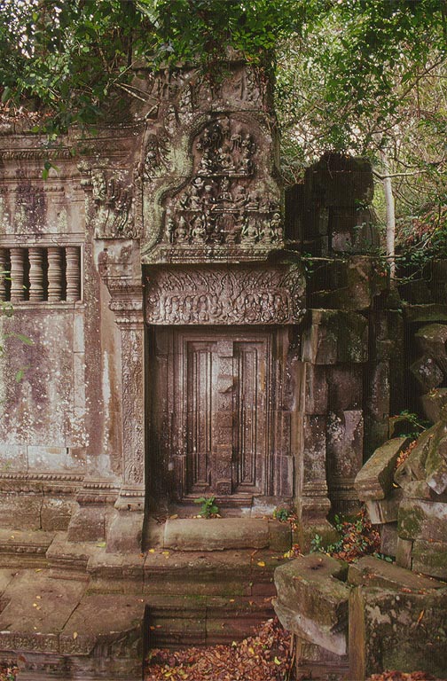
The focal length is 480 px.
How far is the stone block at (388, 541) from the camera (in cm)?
425.4
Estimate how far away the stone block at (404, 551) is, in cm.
379.7
